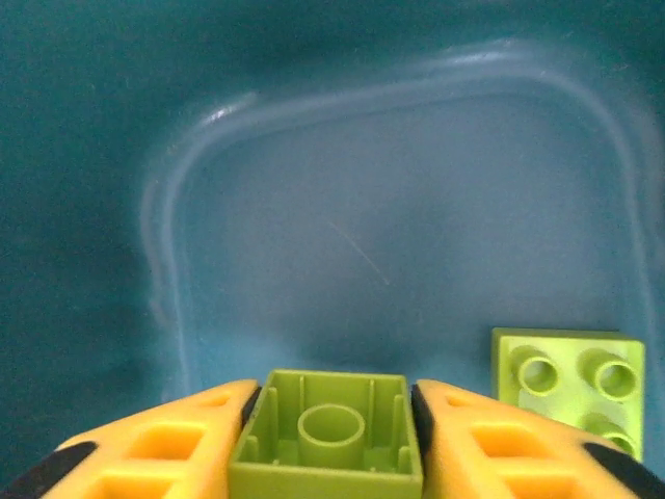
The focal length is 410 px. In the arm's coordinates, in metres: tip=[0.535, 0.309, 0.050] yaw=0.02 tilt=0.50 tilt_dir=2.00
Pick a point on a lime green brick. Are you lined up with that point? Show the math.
Lime green brick: pixel (330, 457)
Where the gripper would land: (338, 398)
Error right in the image ≈ 0.003 m
Error up in the image ≈ -0.003 m
Image right, in the arm's axes = (cos(yaw), sin(yaw)) = (cos(0.02), sin(0.02)) = (1.000, 0.020)
Image up, in the arm's axes = (-sin(yaw), cos(yaw)) = (-0.020, 1.000)
Move = error right × image right + error up × image up = 0.003 × (1.000, 0.020) + (-0.003) × (-0.020, 1.000) = (0.003, -0.003) m
Target = tip + move = (0.535, 0.309) + (0.003, -0.003) = (0.538, 0.306) m
Length of the move = √(0.003² + (-0.003)²) = 0.004 m
Lined up (within 0.02 m)? 0.004 < 0.02, so yes
